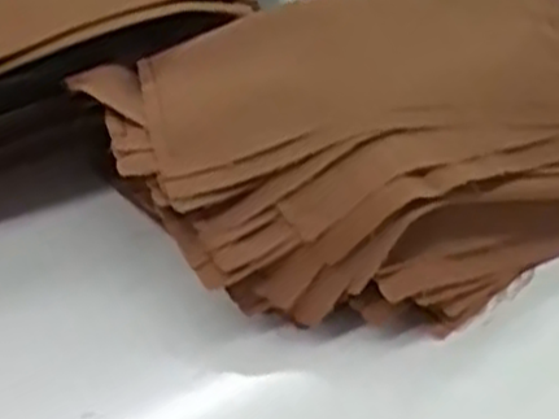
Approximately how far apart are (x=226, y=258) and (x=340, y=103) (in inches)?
3.46

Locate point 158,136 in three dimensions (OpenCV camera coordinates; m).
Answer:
(-0.055, -0.033, 0.441)

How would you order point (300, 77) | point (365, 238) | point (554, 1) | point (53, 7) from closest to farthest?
point (365, 238) < point (300, 77) < point (554, 1) < point (53, 7)

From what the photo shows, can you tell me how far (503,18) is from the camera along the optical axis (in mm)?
468

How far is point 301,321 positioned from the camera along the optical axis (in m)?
0.41

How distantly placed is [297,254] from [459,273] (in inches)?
2.85

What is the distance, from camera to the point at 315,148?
16.56 inches

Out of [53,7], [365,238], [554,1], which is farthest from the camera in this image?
[53,7]

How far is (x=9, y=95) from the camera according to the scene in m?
0.49

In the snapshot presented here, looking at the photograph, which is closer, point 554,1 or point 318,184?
point 318,184

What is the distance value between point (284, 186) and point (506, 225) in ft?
0.34

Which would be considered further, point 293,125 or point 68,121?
point 68,121

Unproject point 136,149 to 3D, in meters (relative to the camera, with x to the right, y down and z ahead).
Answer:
(-0.065, -0.027, 0.440)

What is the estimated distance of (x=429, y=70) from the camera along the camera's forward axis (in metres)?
0.44

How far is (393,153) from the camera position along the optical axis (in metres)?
0.41

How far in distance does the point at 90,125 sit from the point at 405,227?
7.42 inches

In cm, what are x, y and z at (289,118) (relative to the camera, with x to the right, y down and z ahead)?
(0.5, -4.1, 42.6)

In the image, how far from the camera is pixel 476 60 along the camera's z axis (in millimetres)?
450

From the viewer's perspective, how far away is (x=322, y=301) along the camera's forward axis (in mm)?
402

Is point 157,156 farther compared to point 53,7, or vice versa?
point 53,7

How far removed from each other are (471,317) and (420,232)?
0.04 m

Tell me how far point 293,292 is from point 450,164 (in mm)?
90

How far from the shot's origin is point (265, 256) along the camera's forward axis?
16.13 inches
